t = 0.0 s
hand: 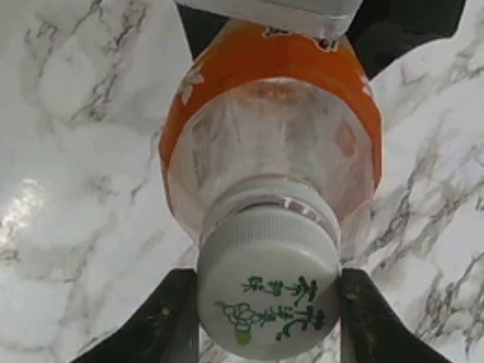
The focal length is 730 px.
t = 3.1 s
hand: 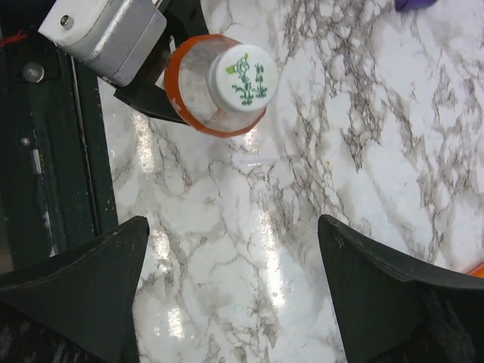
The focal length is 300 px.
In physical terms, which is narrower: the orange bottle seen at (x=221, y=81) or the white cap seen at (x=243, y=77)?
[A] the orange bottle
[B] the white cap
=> [B]
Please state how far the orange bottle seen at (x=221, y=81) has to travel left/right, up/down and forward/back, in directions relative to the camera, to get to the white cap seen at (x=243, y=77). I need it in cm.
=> Right by 0.9 centimeters / up by 0.2 centimeters / forward by 0.2 centimeters.
